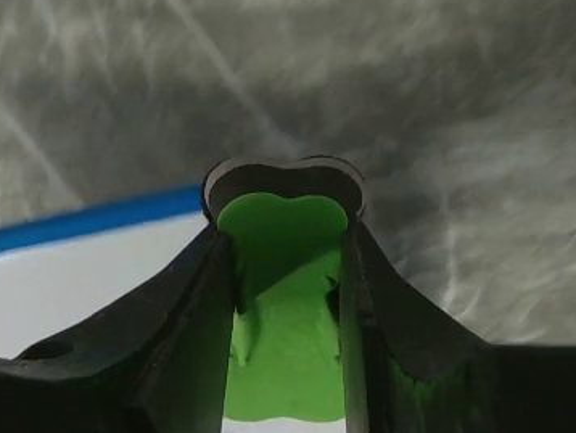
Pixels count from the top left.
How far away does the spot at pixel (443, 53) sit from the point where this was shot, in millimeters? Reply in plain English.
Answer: Close to 145 millimetres.
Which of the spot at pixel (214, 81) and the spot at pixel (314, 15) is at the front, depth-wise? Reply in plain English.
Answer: The spot at pixel (314, 15) is closer.
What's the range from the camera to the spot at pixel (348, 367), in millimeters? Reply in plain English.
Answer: 117 millimetres.
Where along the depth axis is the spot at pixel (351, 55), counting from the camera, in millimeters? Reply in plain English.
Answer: About 157 millimetres from the camera.
